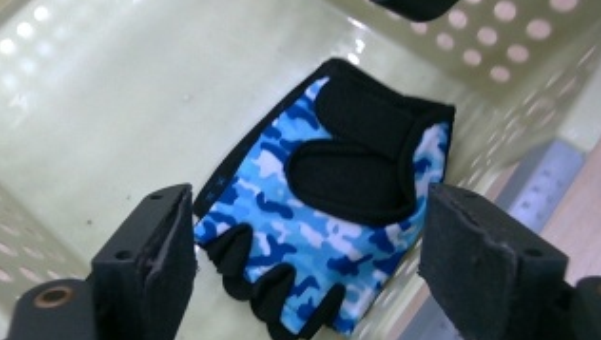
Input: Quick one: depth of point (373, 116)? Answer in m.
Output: It's about 0.19 meters away.
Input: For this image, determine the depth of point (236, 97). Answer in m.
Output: I'd estimate 0.22 meters.
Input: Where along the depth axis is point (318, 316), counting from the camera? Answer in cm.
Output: About 16 centimeters from the camera.
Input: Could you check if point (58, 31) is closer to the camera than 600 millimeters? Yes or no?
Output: yes
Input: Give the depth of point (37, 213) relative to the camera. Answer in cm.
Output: Roughly 20 centimeters from the viewpoint.
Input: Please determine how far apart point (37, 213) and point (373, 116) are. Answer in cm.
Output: Around 17 centimeters.
